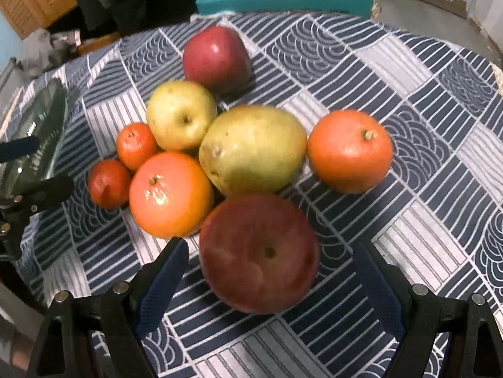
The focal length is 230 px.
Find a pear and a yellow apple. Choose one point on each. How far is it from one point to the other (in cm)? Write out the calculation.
Pear: pixel (252, 149), depth ≈ 13.5 cm
Yellow apple: pixel (180, 115), depth ≈ 15.0 cm
Gap across the image ≈ 5.9 cm
Depth gap = 15.0 - 13.5 = 1.5 cm
Total distance = sqrt(gap across the image^2 + depth gap^2) = sqrt(5.9^2 + 1.5^2) = 6.1 cm
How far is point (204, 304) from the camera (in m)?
0.147
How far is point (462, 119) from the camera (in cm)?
18.0
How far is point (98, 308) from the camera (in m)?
0.059
